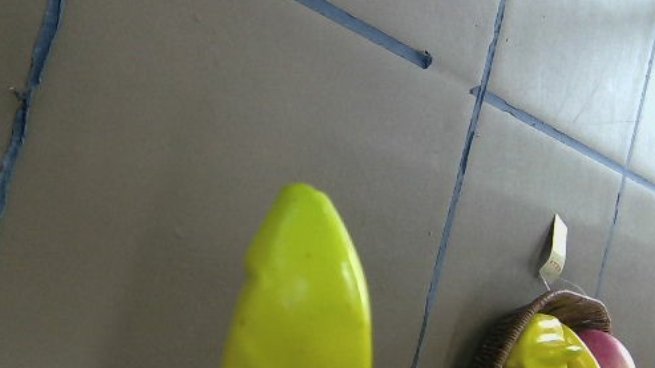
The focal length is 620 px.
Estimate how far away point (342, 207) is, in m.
0.46
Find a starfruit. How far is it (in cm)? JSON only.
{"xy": [540, 355], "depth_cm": 57.3}
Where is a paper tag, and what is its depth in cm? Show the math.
Position in the image: (552, 269)
Endpoints: (548, 281), (564, 223)
Size in pixels = sqrt((564 - 548)^2 + (281 - 223)^2) = 60 px
Real size ≈ 7.1 cm
Depth = focal length * real size / size in pixels = 620 * 7.1 / 60 = 73.4 cm
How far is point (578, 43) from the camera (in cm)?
67.5
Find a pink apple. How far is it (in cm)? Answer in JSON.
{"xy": [609, 351], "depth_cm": 68.0}
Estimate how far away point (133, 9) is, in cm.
32.5
